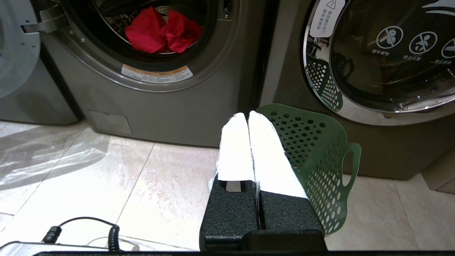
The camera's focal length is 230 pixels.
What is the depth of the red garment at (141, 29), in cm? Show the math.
True size ≈ 11.7 cm
Edge pixels: (125, 30), (160, 29)
Size in pixels = sqrt((160 - 125)^2 + (30 - 29)^2) = 35 px
Distance = focal length * true size / size in pixels = 230 * 11.7 / 35 = 76.9 cm
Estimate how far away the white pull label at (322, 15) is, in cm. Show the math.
True size ≈ 5.2 cm
Edge pixels: (315, 12), (336, 21)
Size in pixels = sqrt((336 - 315)^2 + (21 - 12)^2) = 23 px
Distance = focal length * true size / size in pixels = 230 * 5.2 / 23 = 52.0 cm
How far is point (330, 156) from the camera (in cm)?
72.0
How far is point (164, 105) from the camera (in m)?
0.829
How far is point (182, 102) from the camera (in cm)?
81.2
